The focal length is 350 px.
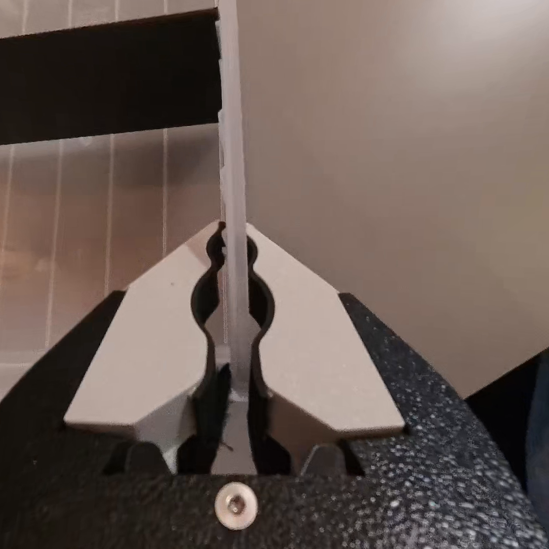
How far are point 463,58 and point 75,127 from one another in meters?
0.231

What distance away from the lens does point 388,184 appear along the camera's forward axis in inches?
8.04

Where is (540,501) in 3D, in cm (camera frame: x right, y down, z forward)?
(17.7, 15.3, 27.1)

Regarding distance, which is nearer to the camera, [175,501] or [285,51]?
[175,501]

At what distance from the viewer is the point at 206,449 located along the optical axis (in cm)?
17.8

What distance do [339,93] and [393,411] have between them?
19.6 centimetres

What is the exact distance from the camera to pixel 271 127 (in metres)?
0.210

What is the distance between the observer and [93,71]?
0.154 meters

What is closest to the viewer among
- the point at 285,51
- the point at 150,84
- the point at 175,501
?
the point at 175,501

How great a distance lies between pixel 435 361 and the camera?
7.44 inches

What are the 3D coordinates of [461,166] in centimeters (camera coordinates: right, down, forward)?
(10.0, -6.0, 20.6)

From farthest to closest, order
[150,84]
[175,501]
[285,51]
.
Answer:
[285,51] > [150,84] > [175,501]

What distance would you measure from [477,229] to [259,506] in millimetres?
192

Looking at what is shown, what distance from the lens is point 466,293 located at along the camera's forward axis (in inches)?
7.66

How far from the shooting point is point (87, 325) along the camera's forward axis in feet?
0.264

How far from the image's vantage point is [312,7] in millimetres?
223

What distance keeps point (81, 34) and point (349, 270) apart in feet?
0.546

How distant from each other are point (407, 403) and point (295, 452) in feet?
0.081

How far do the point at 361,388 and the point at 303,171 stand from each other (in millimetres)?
155

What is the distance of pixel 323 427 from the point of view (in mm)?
69

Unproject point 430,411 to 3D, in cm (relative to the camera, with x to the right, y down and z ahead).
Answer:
(2.9, 2.6, 7.2)

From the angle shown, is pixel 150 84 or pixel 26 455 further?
pixel 150 84
